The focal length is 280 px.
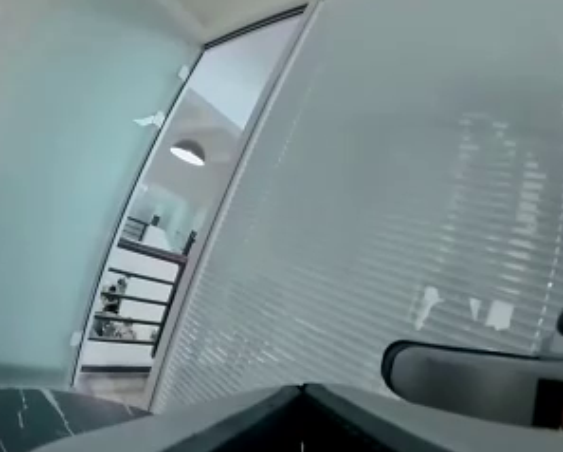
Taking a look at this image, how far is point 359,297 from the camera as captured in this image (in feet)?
2.005

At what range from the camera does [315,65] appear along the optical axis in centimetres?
99.5

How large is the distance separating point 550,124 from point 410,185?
0.365m

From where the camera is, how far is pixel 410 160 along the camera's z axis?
65.5 centimetres

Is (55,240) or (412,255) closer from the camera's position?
(412,255)

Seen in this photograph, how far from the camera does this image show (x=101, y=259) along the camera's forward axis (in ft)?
5.220

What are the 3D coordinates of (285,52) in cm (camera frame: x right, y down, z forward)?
(0.7, -73.1, 112.0)

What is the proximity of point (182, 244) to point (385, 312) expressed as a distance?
101.26 inches

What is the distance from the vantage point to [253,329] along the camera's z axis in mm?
745

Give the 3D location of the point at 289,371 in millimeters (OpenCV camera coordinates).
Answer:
(15, 351, 641)

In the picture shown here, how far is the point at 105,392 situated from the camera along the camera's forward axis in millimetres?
1651

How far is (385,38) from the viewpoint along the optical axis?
846 mm

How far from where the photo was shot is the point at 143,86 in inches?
62.21

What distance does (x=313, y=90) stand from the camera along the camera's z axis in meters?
0.947

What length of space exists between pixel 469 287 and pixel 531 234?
16.8 centimetres

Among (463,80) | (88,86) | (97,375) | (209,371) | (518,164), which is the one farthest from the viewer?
(97,375)

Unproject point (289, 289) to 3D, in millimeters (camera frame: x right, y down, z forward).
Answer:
(19, 164, 725)

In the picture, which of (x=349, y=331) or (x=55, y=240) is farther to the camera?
(x=55, y=240)

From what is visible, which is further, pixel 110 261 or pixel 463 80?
pixel 110 261

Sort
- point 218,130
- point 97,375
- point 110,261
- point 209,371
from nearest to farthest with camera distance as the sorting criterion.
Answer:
point 209,371 < point 110,261 < point 97,375 < point 218,130

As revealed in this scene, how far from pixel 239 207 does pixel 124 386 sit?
1.856 metres

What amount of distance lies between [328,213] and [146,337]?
2.176 metres

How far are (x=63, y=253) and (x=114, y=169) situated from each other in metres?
0.555
